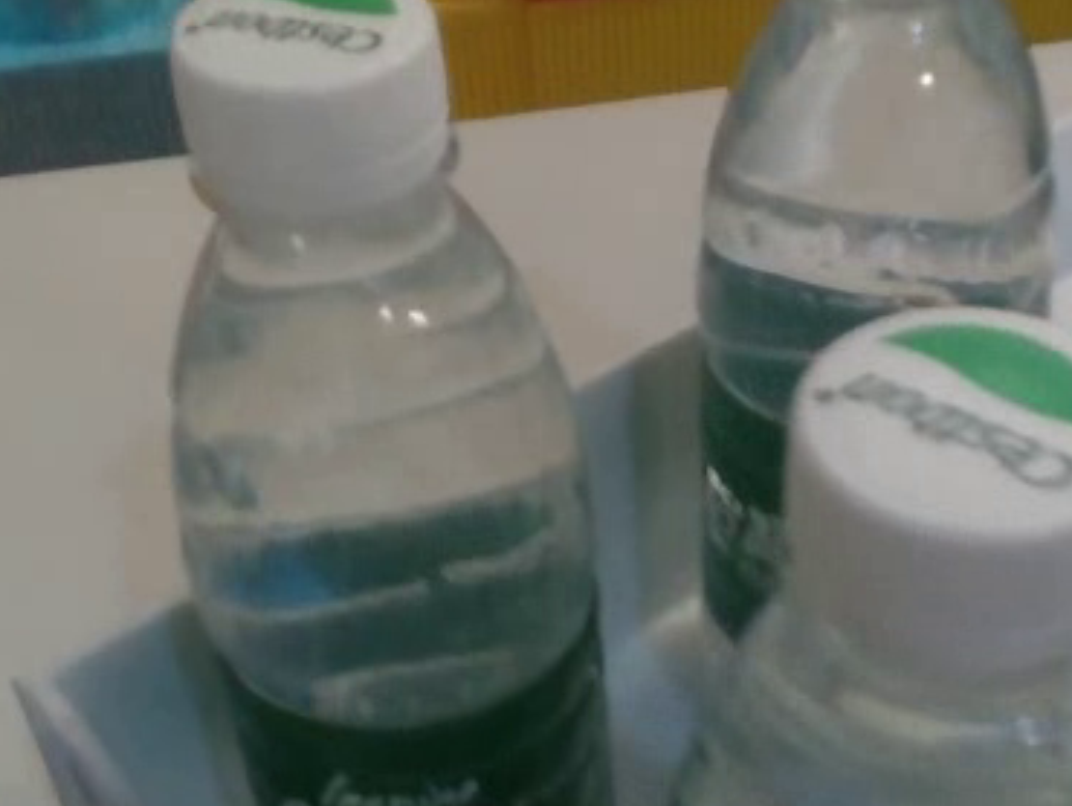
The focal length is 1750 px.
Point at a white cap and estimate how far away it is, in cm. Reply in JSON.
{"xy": [972, 462], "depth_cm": 15.4}
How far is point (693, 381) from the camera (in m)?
0.351
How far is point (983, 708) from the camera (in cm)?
16.3
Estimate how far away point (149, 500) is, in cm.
43.4
